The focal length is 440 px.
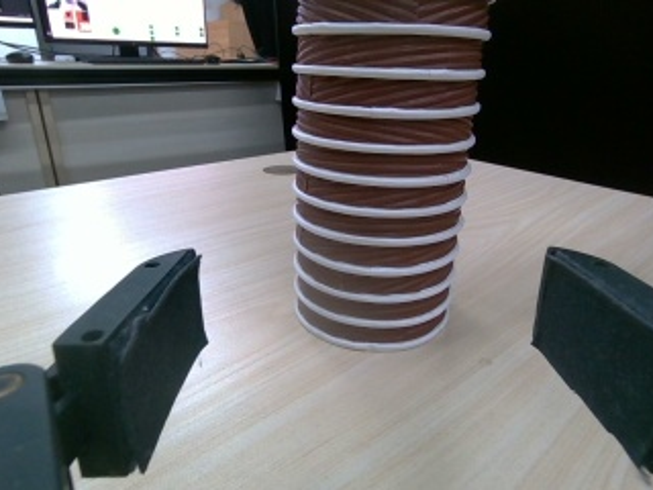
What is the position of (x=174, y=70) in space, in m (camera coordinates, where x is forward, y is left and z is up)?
(1.485, 0.514, 0.591)

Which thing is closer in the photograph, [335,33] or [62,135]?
[335,33]

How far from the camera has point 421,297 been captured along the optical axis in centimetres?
20.8

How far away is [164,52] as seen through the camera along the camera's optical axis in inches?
70.27

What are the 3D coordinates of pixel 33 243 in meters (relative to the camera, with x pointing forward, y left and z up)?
(0.330, 0.221, 0.001)

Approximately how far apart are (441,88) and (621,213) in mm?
347

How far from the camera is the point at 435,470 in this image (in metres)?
0.155

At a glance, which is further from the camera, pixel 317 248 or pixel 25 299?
pixel 25 299

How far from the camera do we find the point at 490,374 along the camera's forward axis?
7.98 inches

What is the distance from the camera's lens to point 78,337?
2.59 inches

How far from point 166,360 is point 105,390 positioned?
18 millimetres

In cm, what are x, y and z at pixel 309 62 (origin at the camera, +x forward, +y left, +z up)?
(18.5, 0.7, 7.7)

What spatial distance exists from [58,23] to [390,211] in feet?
5.952

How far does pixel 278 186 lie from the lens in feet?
1.562

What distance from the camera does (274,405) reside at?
0.183 metres

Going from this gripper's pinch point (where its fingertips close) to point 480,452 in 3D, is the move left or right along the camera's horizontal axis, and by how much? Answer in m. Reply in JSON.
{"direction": "right", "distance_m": 0.047}

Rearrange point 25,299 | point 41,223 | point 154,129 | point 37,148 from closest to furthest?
point 25,299
point 41,223
point 37,148
point 154,129

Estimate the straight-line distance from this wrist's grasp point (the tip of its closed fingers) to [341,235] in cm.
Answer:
8.6

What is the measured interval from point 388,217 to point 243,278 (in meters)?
0.130

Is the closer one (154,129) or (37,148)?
(37,148)

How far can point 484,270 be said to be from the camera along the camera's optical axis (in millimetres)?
303

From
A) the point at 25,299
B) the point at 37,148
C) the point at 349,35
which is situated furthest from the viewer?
the point at 37,148

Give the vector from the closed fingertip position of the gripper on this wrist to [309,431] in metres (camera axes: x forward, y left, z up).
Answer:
(0.059, 0.017, -0.066)

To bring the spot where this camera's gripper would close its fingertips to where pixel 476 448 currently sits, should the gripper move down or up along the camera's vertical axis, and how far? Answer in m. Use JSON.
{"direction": "down", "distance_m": 0.070}

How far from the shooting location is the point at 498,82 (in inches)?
28.49

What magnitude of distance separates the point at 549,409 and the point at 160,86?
1.596m

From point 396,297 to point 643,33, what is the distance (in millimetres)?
602
